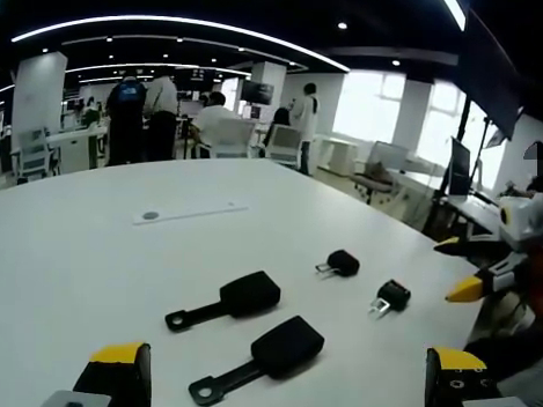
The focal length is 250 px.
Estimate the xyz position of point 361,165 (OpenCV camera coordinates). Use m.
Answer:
(1.124, -0.493, 2.917)

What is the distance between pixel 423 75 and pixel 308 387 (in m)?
5.13

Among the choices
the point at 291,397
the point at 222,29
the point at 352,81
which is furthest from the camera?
the point at 352,81

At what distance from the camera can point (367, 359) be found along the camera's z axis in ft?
0.81

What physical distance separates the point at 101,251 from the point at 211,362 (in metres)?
0.31

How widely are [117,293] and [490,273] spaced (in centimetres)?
50.9

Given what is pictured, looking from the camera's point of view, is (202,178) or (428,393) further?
(202,178)

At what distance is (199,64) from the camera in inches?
225.40

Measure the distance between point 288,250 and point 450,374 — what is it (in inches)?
16.59

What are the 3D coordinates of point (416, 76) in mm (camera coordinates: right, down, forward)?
(2699, -2554, 3669)

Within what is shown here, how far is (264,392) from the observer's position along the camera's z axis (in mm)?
196

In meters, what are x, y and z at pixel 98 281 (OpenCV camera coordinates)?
(-0.274, 0.112, 0.301)

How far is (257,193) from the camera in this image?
772 mm

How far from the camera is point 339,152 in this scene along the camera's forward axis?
4.49 m

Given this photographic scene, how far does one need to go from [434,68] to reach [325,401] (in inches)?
201.07

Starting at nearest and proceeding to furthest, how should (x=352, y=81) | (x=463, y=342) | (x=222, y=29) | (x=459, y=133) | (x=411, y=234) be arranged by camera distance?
1. (x=463, y=342)
2. (x=411, y=234)
3. (x=459, y=133)
4. (x=222, y=29)
5. (x=352, y=81)

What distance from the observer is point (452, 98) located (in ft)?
10.49

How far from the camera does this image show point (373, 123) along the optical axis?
182.30 inches

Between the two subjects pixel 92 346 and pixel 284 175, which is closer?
pixel 92 346

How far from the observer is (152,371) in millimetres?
194

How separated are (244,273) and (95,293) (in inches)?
9.72

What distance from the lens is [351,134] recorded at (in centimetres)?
511.3

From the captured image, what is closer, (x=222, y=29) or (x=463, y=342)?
(x=463, y=342)
